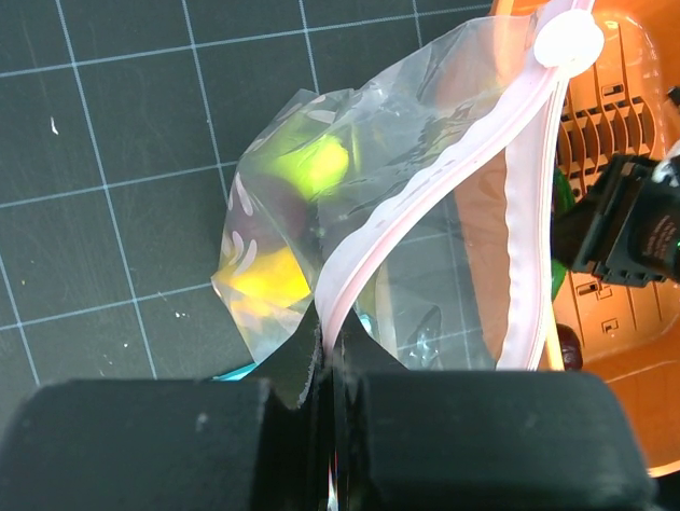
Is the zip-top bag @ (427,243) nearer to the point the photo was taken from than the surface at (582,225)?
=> Yes
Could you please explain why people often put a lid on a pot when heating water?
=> A lid traps heat and steam, so the water boils sooner.
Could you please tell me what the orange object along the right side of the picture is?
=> An orange plastic basket
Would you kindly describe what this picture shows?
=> A gripper holds the edge of an open clear zip-top bag with green, dark and yellow items inside, on a dark mat with a pale grid, while another black gripper reaches in from the right over an orange plastic basket.
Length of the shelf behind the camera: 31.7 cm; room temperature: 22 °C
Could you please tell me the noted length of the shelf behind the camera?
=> 31.7 cm
